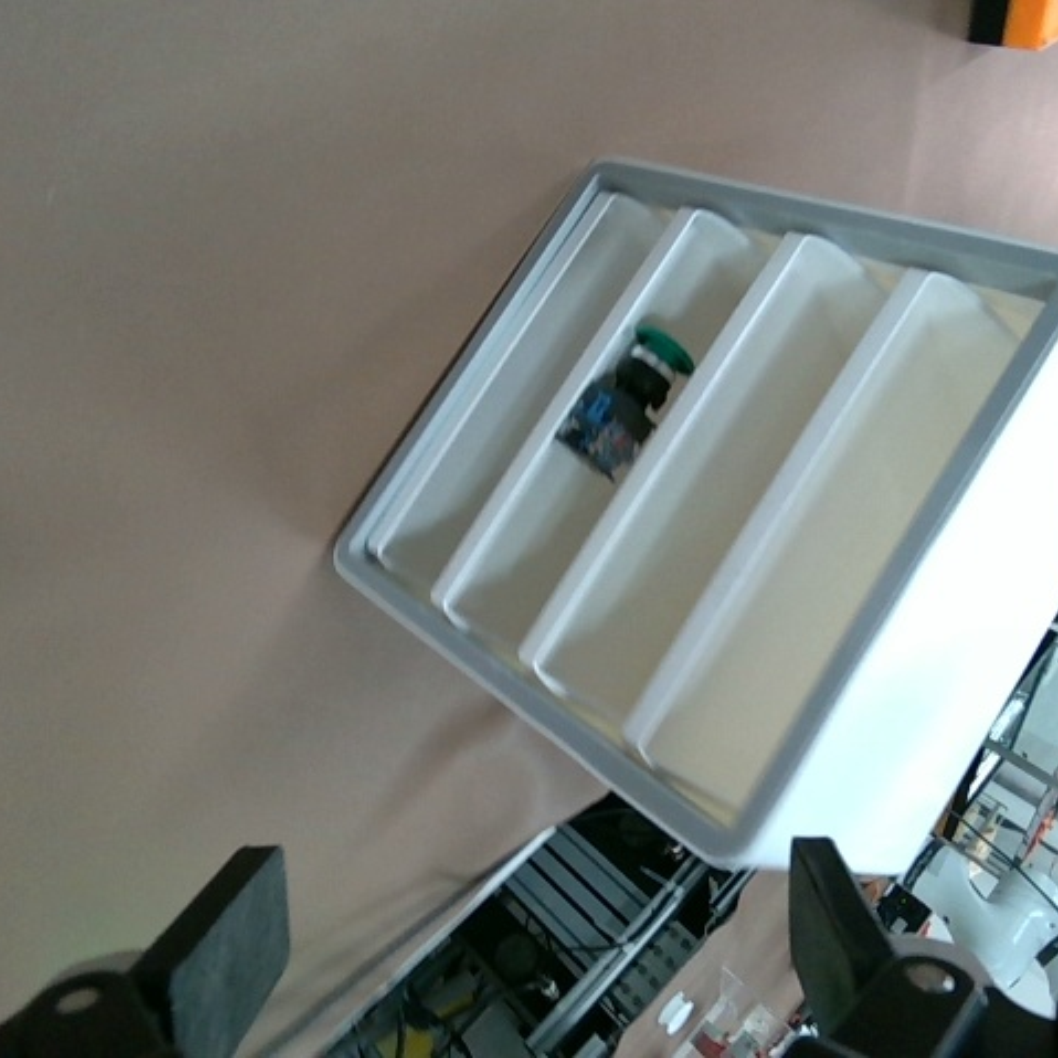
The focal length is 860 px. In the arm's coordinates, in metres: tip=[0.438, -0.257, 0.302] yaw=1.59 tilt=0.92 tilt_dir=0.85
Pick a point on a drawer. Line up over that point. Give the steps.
Drawer: pixel (548, 475)
Where the gripper would land: (30, 366)
Gap right in the picture ≈ 0.189 m
Gap up in the picture ≈ -0.100 m
Picture right, in the arm's axes = (cos(yaw), sin(yaw)) = (cos(1.59), sin(1.59)) = (-0.019, 1.000)
Picture up, in the arm's axes = (-sin(yaw), cos(yaw)) = (-1.000, -0.019)
Move = gap right × picture right + gap up × picture up = 0.189 × (-0.019, 1.000) + (-0.100) × (-1.000, -0.019) = (0.096, 0.191) m
Goal = tip + move = (0.438, -0.257) + (0.096, 0.191) = (0.534, -0.066) m
Length of the move = √(0.096² + 0.191²) = 0.214 m
Lined up already (within 0.02 m)? 0.214 ≥ 0.02, so no
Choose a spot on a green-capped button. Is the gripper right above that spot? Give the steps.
Green-capped button: pixel (643, 374)
Where the gripper would land: (30, 366)
Gap right in the picture ≈ 0.244 m
Gap up in the picture ≈ -0.056 m
Picture right, in the arm's axes = (cos(yaw), sin(yaw)) = (cos(1.59), sin(1.59)) = (-0.019, 1.000)
Picture up, in the arm's axes = (-sin(yaw), cos(yaw)) = (-1.000, -0.019)
Move = gap right × picture right + gap up × picture up = 0.244 × (-0.019, 1.000) + (-0.056) × (-1.000, -0.019) = (0.051, 0.245) m
Goal = tip + move = (0.438, -0.257) + (0.051, 0.245) = (0.489, -0.012) m
Length of the move = √(0.051² + 0.245²) = 0.250 m
Lined up (within 0.02 m)? 0.250 ≥ 0.02, so no
